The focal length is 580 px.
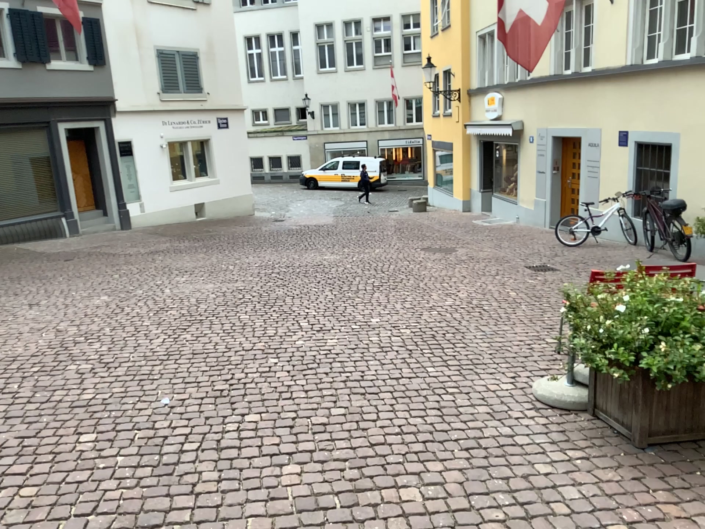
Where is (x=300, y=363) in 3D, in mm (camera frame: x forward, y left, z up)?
(4852, 385, -823)

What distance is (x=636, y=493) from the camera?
9.06 ft

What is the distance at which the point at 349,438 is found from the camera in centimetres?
341

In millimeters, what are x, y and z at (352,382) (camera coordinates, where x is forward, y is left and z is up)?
(4375, -45, -887)

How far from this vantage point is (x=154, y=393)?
4.17 m

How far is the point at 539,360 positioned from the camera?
472cm

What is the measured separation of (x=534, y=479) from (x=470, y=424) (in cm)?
71

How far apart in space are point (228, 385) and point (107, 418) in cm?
89

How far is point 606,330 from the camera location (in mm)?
3164

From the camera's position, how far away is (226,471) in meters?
3.03

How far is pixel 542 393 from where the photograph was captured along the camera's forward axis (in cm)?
383

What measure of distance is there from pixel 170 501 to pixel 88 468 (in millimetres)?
635

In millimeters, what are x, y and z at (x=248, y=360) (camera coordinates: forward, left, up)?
(4945, 837, -816)

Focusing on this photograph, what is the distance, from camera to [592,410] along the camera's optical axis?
11.9ft

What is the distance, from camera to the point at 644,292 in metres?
3.13

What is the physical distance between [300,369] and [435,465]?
6.13 ft
